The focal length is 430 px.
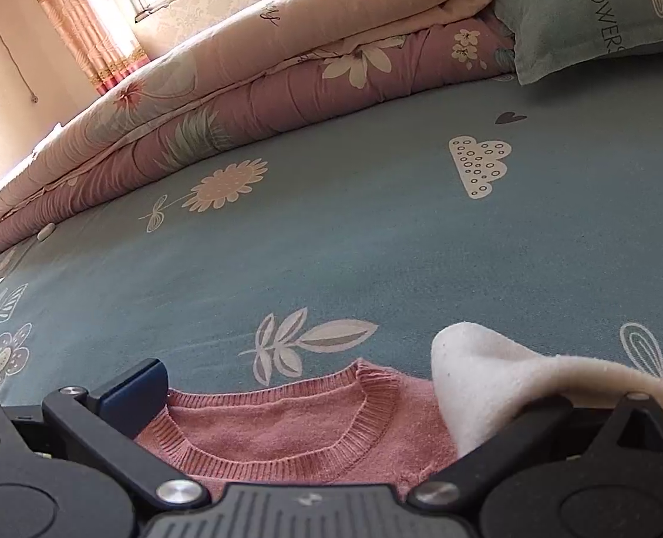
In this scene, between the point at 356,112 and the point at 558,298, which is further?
the point at 356,112

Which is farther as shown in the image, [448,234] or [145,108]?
[145,108]

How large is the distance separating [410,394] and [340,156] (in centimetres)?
41.1

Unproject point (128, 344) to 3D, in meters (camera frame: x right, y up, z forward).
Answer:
(-0.232, -0.088, 0.458)

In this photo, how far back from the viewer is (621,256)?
0.976 ft

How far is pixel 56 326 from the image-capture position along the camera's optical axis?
0.560m

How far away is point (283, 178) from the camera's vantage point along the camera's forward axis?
0.614 m

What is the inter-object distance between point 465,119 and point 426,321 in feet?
1.121

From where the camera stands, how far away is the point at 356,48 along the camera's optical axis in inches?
26.87

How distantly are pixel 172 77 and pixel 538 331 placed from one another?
742 millimetres

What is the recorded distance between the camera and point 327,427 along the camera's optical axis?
0.295 meters

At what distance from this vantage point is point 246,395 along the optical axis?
34.4cm

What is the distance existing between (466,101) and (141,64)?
2.150m

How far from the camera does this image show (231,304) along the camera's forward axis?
0.446 metres

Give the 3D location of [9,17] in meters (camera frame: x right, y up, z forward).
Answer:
(-1.946, 1.543, 1.786)

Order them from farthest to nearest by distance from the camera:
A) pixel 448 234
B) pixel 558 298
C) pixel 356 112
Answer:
pixel 356 112 > pixel 448 234 > pixel 558 298

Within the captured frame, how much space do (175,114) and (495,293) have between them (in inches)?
27.73

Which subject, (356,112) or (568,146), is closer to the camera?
(568,146)

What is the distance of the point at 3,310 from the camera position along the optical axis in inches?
27.37

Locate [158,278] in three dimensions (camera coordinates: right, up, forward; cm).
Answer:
(-22.5, -1.3, 54.1)

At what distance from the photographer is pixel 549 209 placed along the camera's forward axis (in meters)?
0.367

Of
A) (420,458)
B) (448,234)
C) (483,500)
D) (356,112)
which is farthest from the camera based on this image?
(356,112)

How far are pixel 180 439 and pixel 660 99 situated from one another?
2.181 ft
